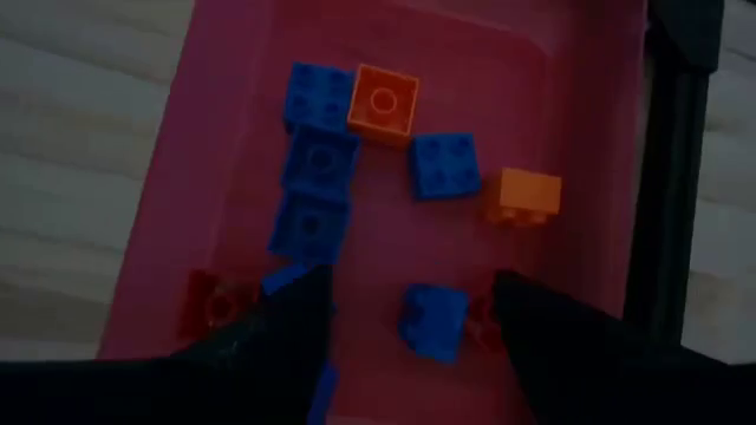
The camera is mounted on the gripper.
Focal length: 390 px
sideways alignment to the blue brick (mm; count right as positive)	+13
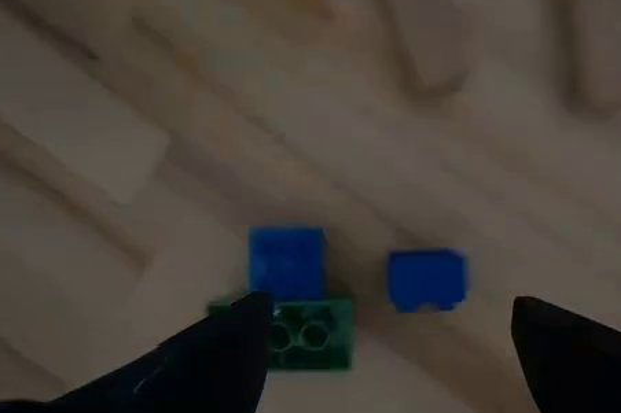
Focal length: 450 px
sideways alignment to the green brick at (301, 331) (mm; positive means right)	-35
